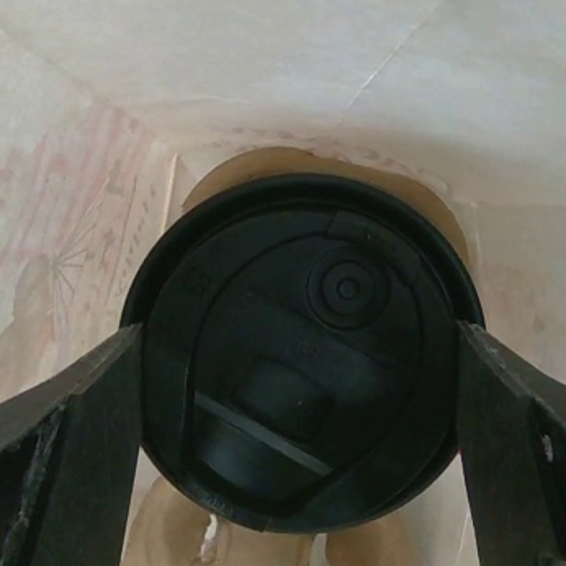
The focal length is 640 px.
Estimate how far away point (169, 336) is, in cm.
14.1
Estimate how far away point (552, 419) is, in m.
0.090
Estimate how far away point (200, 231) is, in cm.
14.4
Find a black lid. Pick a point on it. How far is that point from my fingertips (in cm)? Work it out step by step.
Where the fingertips would meet: at (303, 341), depth ~ 14.9 cm
Black lid: at (298, 303), depth ~ 14.1 cm
Forward = object depth - fingertip depth = 14.1 - 14.9 = -0.8 cm
Right of the fingertips ~ -0.1 cm
Down from the fingertips ~ -0.9 cm
Straight-line distance = sqrt(forward**2 + right**2 + down**2) = sqrt((-0.8)**2 + (-0.1)**2 + (-0.9)**2) = 1.2 cm
